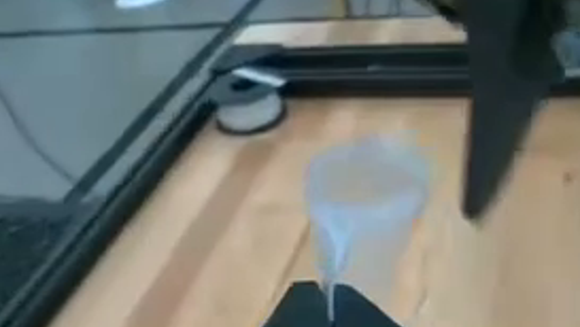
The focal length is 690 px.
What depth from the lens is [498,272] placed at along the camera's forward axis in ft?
1.37

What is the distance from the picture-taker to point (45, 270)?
464 mm

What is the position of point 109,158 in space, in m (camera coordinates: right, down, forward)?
(-0.582, -0.016, 2.201)

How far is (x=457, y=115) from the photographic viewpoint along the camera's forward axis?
1.911ft

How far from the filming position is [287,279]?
1.456 ft

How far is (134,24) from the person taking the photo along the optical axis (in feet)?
10.74

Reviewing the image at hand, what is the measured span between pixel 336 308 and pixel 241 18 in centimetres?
309.1

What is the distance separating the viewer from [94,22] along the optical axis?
3.41 meters

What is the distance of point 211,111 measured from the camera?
0.65 m

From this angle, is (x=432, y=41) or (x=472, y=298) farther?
(x=432, y=41)

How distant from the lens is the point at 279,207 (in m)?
0.51

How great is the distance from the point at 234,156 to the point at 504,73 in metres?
0.37

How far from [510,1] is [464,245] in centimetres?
23.4

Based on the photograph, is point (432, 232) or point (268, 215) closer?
point (432, 232)

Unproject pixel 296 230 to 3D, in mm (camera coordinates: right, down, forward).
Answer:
(4, 48, 485)

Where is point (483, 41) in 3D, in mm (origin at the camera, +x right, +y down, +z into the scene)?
(67, -42, 244)

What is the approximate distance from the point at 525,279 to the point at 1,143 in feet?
7.72

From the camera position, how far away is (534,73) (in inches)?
9.89

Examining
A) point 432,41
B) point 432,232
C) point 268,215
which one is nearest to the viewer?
point 432,232

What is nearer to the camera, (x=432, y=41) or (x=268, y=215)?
(x=268, y=215)

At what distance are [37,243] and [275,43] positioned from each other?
1.171 feet

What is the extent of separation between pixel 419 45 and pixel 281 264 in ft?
0.99

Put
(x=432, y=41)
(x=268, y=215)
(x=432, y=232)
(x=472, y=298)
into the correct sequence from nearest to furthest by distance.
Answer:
(x=472, y=298) → (x=432, y=232) → (x=268, y=215) → (x=432, y=41)
